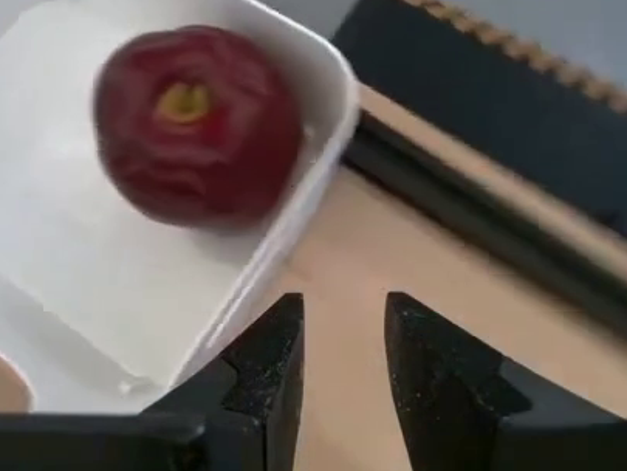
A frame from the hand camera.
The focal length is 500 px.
true width of the red fruit (cm)	6.4
3D dist the white tray at pixel (30,234) to the red fruit at pixel (200,126) (cm)	12.7
the white tray depth from viewpoint (cm)	22.9
